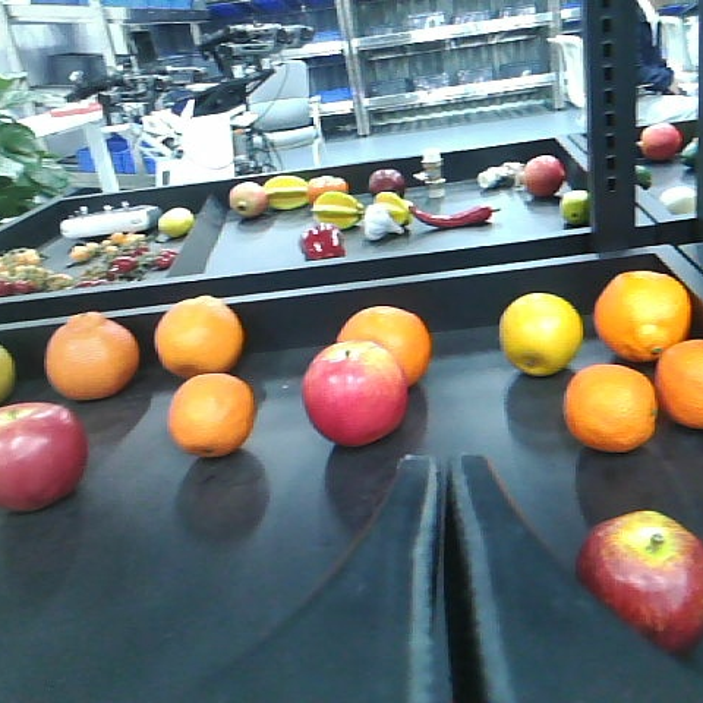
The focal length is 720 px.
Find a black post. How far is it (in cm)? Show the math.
Position in the image: (605, 32)
Opposite edges: (588, 125), (634, 125)
Size in the image = 634 - 588 = 46 px
Real size: about 5.3 cm
Depth = focal length * real size / size in the image = 720 * 5.3 / 46 = 83.0 cm
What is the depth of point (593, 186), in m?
0.856
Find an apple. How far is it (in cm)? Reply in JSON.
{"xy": [643, 564], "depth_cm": 37.6}
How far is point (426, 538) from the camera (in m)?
0.090
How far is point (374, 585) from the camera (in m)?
0.079
